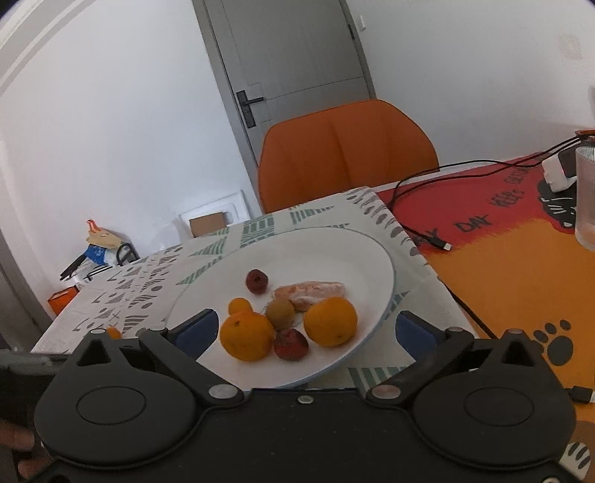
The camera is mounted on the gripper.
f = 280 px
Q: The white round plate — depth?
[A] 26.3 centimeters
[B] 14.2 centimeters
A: A
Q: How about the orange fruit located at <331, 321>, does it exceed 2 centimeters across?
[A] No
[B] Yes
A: B
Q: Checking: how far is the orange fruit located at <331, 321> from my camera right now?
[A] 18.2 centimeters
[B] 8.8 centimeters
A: A
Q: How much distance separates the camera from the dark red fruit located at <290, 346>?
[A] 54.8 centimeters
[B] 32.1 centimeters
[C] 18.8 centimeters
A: C
